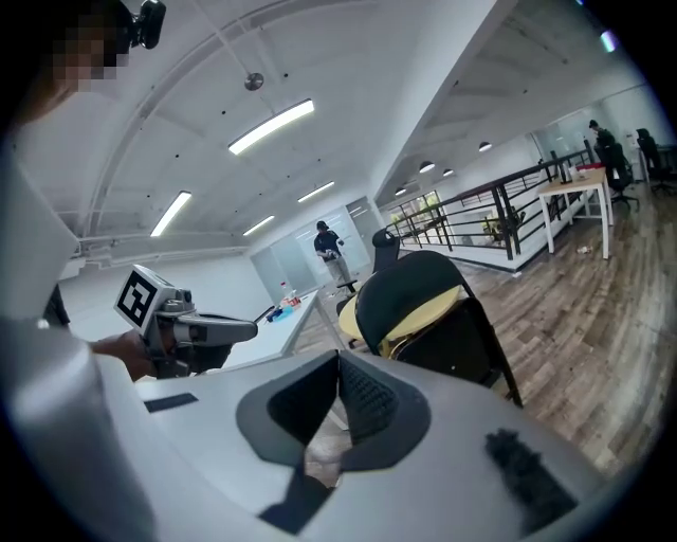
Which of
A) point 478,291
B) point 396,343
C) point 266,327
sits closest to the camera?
point 396,343

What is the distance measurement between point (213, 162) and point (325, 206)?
382.9 centimetres

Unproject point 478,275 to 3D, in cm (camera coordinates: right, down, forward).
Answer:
(171.2, 4.8, 163.7)

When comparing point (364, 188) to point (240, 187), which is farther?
point (364, 188)

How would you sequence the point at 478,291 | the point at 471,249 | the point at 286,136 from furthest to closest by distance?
the point at 286,136, the point at 471,249, the point at 478,291

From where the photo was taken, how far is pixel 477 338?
483mm

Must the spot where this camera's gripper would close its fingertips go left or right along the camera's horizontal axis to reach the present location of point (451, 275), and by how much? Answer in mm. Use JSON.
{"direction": "right", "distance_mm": 421}

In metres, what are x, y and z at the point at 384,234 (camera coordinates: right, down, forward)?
(0.398, -0.352, 1.447)

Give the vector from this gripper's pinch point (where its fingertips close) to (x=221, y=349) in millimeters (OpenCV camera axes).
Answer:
(-162, 56, 72)

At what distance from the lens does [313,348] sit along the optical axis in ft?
6.49

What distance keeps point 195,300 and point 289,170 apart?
4414 millimetres

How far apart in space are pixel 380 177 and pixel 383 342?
15.287 feet

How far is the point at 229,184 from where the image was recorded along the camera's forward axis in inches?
127.13

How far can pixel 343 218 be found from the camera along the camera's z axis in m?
5.67

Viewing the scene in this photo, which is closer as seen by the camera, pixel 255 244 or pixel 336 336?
pixel 336 336

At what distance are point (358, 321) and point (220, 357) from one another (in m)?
0.39

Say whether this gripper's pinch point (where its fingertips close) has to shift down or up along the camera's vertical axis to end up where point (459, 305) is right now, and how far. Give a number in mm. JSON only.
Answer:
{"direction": "down", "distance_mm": 64}

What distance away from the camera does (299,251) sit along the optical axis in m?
5.87

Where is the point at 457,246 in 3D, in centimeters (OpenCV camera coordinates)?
(213.4, -47.8, 255.2)

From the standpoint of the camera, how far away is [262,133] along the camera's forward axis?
1514 mm

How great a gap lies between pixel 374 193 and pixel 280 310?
5181 millimetres

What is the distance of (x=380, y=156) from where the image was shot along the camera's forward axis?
3300 millimetres

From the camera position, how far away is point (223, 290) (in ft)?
13.71

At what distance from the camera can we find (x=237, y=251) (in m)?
5.54

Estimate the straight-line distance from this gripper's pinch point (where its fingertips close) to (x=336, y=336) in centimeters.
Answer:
146.3

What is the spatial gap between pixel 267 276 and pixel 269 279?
0.503 ft

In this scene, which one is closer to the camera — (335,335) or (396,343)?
(396,343)
